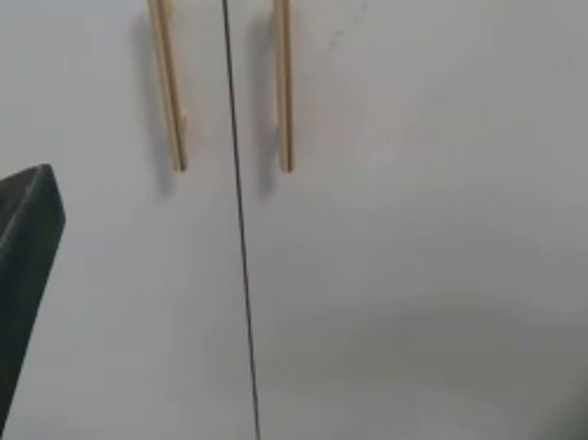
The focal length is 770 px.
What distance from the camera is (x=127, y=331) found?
68.5 centimetres

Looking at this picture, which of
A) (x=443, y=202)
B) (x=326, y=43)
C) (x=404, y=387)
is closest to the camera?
(x=326, y=43)

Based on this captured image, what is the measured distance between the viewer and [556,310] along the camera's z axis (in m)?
0.693

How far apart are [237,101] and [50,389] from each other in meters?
0.377

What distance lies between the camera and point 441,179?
0.585m

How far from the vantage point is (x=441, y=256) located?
63.9 cm

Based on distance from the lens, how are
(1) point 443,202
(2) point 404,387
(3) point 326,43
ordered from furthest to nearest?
(2) point 404,387, (1) point 443,202, (3) point 326,43

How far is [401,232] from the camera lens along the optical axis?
2.038 ft

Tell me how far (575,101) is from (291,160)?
206mm

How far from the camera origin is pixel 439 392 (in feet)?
2.520

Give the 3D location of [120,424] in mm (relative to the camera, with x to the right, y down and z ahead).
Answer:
(-178, 210, 780)

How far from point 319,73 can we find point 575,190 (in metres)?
0.231

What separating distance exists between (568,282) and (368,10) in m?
0.324

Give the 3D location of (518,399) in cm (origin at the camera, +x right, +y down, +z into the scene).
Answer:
(23.1, 18.4, 78.3)

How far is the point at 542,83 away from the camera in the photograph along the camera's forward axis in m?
0.530

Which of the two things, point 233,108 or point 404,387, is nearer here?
point 233,108

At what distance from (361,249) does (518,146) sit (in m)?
0.151

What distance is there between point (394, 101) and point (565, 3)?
12.7 cm

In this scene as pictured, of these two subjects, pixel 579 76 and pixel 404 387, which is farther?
pixel 404 387

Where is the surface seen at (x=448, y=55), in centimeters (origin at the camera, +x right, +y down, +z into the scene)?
(10.4, -11.1, 51.3)

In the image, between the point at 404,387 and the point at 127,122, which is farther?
the point at 404,387

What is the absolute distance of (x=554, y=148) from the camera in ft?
1.866

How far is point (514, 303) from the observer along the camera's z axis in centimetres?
68.4
